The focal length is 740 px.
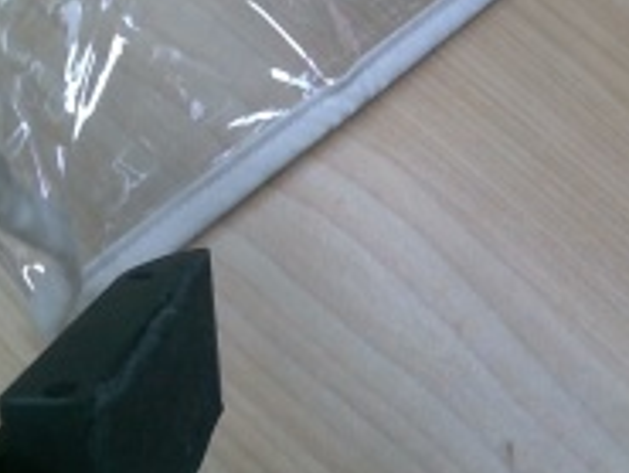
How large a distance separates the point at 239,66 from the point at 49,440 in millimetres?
159

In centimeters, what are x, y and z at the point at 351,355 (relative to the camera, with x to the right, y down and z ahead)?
(1.0, 2.9, 17.9)

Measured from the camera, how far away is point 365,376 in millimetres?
177

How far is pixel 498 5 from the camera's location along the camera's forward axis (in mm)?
235

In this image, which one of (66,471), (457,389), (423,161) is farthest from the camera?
(423,161)

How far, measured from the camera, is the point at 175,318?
0.276ft

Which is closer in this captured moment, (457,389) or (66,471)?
(66,471)

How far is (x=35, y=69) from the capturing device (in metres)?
0.204

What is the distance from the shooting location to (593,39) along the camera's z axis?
0.234m

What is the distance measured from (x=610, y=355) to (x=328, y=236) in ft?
0.264

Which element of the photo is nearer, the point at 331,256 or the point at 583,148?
the point at 331,256

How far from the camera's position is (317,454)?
0.552 feet

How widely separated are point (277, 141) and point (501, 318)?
7.4cm

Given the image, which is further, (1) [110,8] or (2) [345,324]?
(1) [110,8]

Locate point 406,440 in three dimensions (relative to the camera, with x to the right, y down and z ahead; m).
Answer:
(0.022, 0.048, 0.172)

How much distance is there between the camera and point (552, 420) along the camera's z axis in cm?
17.7

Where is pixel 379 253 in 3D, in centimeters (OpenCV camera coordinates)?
(1.7, 0.4, 19.2)

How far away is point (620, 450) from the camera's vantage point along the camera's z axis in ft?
0.576

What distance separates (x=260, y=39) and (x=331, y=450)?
0.386 feet

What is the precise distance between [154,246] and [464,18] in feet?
0.379

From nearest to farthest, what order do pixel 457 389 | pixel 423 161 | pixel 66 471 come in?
pixel 66 471 → pixel 457 389 → pixel 423 161

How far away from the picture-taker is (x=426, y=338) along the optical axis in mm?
183

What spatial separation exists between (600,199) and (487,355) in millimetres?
62
